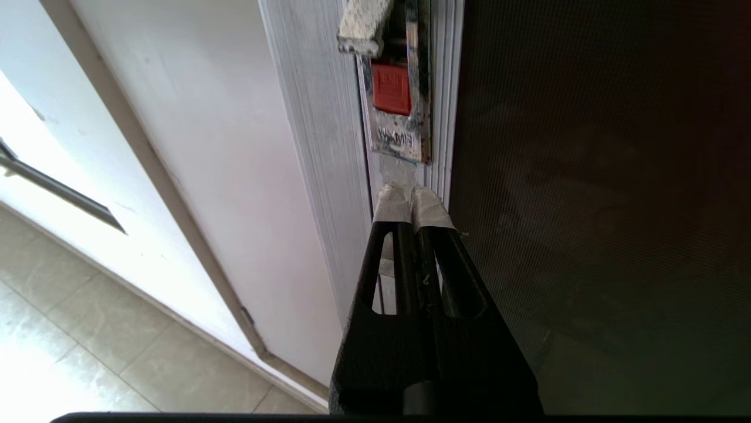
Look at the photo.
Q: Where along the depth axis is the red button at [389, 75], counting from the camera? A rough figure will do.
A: That's 0.13 m.
